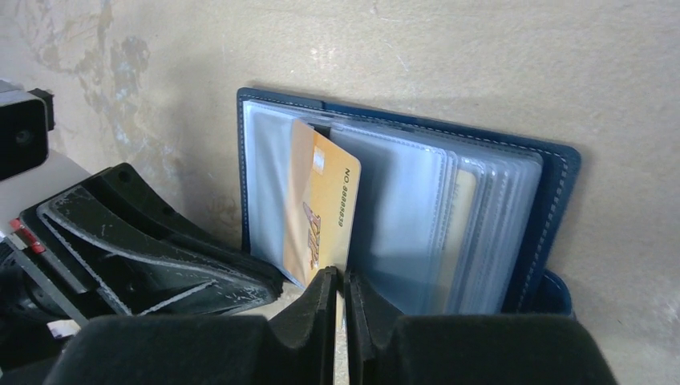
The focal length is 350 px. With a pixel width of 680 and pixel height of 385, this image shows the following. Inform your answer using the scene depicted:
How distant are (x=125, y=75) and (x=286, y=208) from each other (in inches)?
7.46

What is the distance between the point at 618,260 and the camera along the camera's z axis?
0.11 m

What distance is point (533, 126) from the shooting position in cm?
11.6

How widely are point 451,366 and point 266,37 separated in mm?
178

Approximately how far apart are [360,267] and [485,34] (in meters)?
0.10

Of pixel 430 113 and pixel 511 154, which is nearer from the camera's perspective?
pixel 511 154

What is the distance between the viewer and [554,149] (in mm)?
113

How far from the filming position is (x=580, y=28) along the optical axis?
10.3 cm

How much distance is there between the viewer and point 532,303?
0.402ft

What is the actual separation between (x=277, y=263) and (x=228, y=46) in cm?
12.5

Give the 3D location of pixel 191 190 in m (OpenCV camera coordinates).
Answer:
(-0.110, -0.004, 0.247)

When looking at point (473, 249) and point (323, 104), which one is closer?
point (473, 249)

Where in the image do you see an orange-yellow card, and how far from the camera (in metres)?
[321, 200], 0.147 metres

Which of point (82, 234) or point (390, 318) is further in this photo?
point (82, 234)

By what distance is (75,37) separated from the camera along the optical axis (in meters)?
0.29

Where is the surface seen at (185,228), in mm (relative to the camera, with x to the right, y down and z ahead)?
(-95, 19, 206)

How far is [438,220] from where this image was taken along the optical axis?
120 millimetres

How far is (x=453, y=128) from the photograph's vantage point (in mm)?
131
